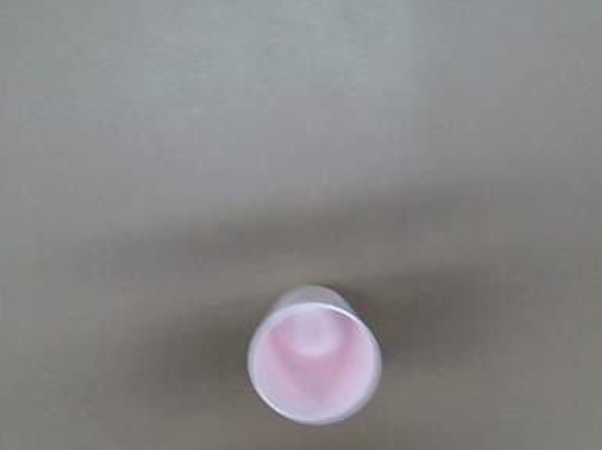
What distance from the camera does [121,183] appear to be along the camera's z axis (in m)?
0.420

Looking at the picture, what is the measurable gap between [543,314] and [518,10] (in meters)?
0.210

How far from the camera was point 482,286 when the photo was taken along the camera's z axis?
434 millimetres

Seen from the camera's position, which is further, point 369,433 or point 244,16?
point 369,433

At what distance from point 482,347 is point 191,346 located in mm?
214

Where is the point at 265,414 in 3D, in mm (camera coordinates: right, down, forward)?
(-27, 144, 447)

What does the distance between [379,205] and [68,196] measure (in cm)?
21.6

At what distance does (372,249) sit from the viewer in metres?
0.430

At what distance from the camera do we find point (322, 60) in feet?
1.345

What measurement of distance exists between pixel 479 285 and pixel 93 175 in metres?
0.282

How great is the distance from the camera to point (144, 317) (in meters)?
0.435

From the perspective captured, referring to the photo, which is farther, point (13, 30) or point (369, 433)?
point (369, 433)

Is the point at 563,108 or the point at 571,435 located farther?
the point at 571,435

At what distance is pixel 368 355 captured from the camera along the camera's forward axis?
1.226 feet

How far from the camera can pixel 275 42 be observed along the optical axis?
1.338 feet

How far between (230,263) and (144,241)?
0.062 meters

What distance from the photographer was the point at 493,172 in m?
0.422

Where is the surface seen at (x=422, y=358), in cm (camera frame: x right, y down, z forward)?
(9.0, 9.9, 44.2)

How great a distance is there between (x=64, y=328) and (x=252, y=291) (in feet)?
0.460

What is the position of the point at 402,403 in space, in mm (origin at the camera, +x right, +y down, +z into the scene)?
(77, 135, 447)

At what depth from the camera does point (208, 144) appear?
0.417 m
